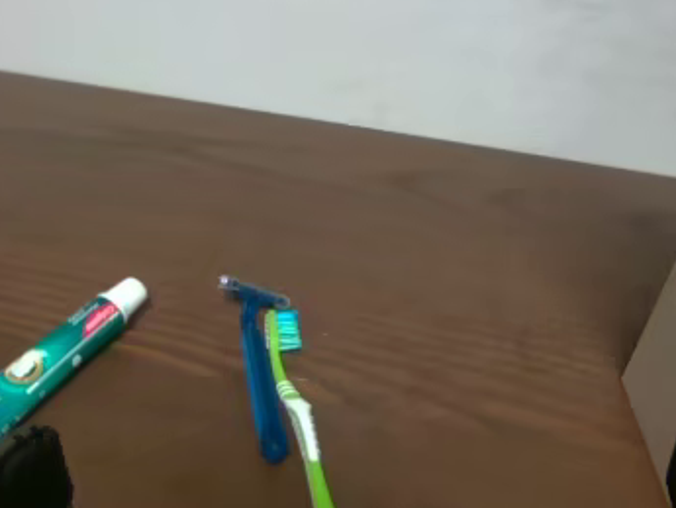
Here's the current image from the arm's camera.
3D dist the surface at (334, 73) to the surface at (108, 203): 245 mm
distance from camera to the surface at (277, 267): 420 mm
distance from camera to the surface at (353, 346): 363 mm
farther from viewpoint the surface at (334, 73) vs the surface at (553, 255): the surface at (334, 73)
point-to-point distance the surface at (353, 346)–the surface at (277, 267): 86 mm
the surface at (484, 487) distance from the surface at (573, 171): 374 mm
more distant: the surface at (108, 203) or the surface at (484, 487): the surface at (108, 203)
camera depth of the surface at (573, 171): 582 mm
